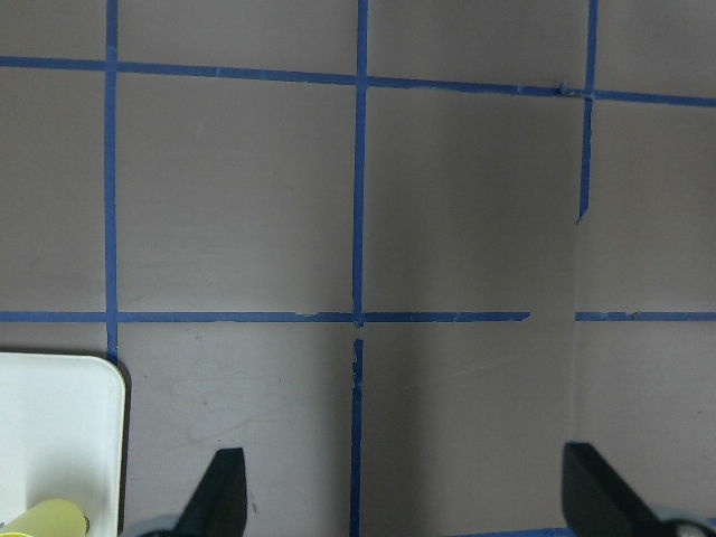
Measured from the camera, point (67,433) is 49.8 cm away.
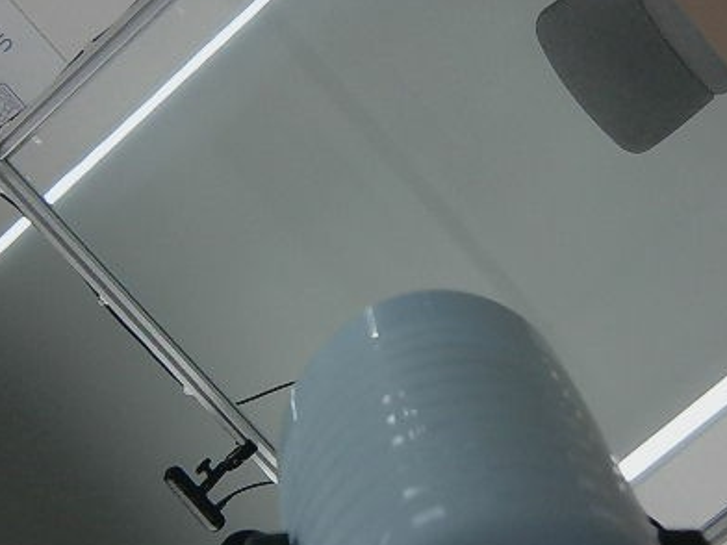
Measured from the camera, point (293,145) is 242.9 cm away.
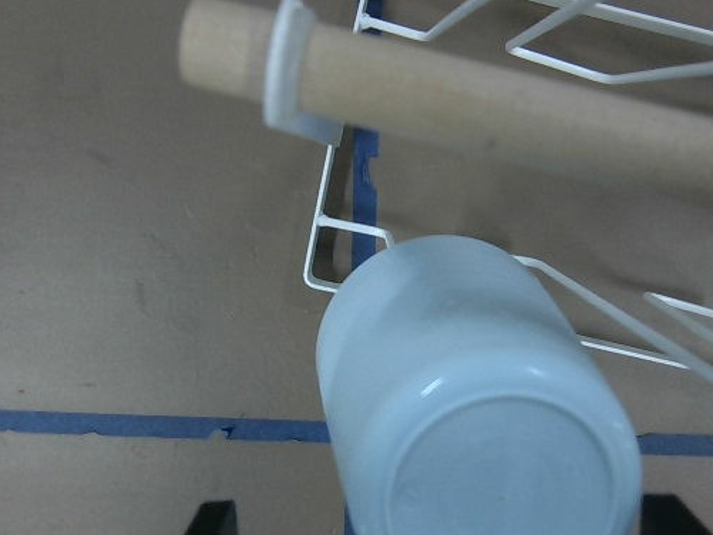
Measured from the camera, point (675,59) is 26.1 cm away.
